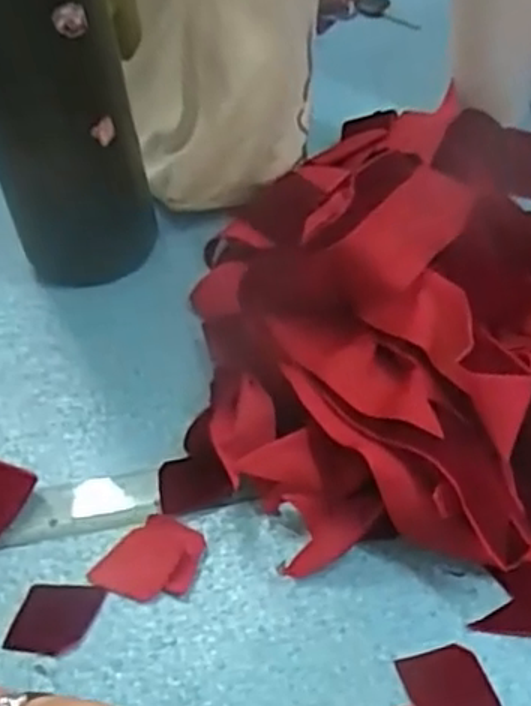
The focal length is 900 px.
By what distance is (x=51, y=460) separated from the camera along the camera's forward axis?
472 mm

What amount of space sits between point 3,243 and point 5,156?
0.09 m

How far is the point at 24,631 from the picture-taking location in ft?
1.32

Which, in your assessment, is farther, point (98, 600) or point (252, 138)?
point (252, 138)

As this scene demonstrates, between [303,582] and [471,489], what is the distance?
0.09 meters

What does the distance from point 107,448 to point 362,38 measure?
48.5 centimetres

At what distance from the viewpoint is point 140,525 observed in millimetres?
435

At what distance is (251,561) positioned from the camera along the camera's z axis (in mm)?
416

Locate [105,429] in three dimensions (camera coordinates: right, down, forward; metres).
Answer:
(-0.083, 0.042, 0.486)

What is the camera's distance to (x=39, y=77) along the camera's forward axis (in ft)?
1.60

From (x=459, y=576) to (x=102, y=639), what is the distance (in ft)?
0.53

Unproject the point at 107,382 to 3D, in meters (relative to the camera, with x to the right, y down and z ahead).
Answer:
(-0.086, 0.018, 0.509)

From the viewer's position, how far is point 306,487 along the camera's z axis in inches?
16.35

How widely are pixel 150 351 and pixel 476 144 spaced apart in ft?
0.89

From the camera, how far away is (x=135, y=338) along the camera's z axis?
0.53 metres

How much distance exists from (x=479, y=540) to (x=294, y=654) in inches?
3.68

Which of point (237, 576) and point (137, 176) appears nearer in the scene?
point (237, 576)

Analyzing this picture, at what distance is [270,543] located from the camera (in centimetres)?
42.1

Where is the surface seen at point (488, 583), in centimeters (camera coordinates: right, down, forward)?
(10.1, 10.5, 39.4)

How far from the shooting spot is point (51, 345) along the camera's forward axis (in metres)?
0.53
